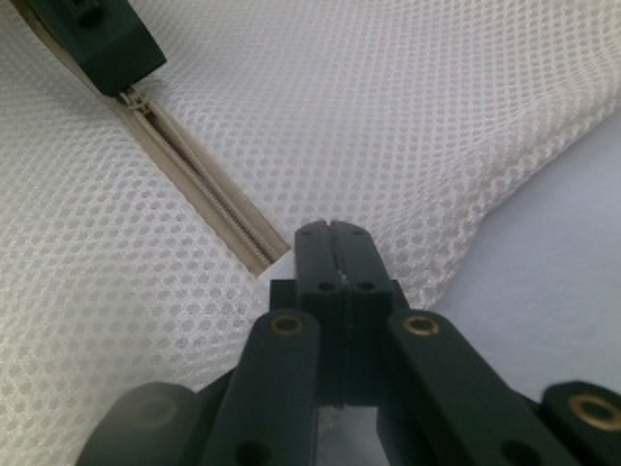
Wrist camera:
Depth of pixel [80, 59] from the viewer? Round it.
10 cm
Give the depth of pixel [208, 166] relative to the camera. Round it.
11 cm
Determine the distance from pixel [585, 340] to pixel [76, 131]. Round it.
15 cm
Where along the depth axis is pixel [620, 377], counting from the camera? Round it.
10 cm
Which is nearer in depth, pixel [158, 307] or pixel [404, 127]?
Pixel [158, 307]
